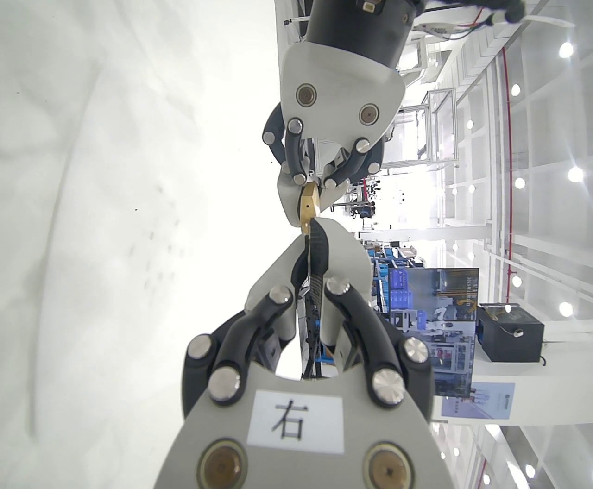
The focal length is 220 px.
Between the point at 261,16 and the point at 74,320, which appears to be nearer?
the point at 74,320

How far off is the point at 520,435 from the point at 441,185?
6.788 metres

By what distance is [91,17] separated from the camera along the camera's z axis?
0.159 m

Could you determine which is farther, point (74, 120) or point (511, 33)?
point (511, 33)

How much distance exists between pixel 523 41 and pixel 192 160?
780.1 cm

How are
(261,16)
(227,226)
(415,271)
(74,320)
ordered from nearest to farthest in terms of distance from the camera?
(74,320) → (227,226) → (261,16) → (415,271)

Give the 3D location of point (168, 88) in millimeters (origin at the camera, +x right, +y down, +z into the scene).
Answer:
(-154, -165, 239)

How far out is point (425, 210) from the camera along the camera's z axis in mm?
7151

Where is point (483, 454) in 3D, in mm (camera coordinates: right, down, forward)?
(4919, 6067, 5211)

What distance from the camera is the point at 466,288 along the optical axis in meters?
1.991

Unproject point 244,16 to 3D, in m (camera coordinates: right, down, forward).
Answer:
(-0.108, -0.401, 0.382)

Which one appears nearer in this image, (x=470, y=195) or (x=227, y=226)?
(x=227, y=226)

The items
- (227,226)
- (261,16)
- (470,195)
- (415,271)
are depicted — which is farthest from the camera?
(470,195)

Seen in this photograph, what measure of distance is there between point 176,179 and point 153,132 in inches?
2.08

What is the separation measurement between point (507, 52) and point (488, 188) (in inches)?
132.67

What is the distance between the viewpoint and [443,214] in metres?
6.996

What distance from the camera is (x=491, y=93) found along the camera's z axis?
5341 millimetres

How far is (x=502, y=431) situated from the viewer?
5.002 m

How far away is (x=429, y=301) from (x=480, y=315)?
5.640 ft

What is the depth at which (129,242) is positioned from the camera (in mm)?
197

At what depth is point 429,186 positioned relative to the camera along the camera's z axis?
7013 mm

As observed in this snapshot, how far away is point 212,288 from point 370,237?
7254 millimetres

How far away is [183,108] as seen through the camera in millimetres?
260
